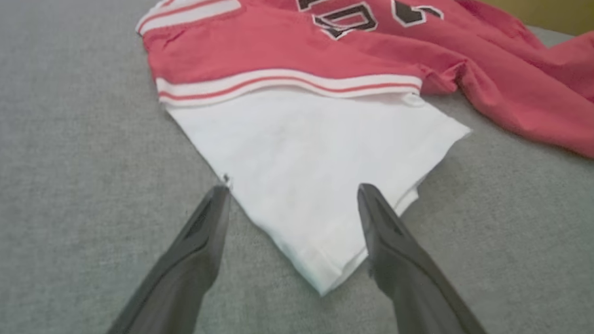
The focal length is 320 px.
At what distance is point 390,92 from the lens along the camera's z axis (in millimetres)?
193

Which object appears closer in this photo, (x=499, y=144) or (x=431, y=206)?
(x=431, y=206)

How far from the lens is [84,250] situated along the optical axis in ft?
0.368

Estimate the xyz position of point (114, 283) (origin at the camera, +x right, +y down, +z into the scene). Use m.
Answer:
(-0.063, 0.041, 0.108)

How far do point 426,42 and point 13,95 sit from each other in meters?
0.253

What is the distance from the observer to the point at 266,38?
0.212 m

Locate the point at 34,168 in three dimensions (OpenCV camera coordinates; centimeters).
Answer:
(-10.8, 0.1, 12.6)

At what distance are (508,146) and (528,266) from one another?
8.9cm

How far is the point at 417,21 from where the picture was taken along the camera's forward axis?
24.9 cm

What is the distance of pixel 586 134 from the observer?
8.37 inches

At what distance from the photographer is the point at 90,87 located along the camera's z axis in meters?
0.161

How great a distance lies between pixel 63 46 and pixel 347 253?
0.635 feet

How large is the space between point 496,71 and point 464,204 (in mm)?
119

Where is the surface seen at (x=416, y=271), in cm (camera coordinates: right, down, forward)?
(2.7, 2.4, 7.3)

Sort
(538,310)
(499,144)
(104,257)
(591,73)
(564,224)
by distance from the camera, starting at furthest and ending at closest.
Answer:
1. (591,73)
2. (499,144)
3. (564,224)
4. (538,310)
5. (104,257)

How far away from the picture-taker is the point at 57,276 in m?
0.105

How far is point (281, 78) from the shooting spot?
0.187 meters

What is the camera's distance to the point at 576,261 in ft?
0.545

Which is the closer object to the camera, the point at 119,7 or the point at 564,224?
the point at 564,224

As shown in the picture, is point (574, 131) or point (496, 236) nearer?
point (496, 236)

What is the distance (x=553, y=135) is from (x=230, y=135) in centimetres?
21.5

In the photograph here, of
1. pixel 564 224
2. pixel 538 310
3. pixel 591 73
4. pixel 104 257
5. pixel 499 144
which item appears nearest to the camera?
pixel 104 257

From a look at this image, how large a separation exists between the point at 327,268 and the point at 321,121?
0.083 meters
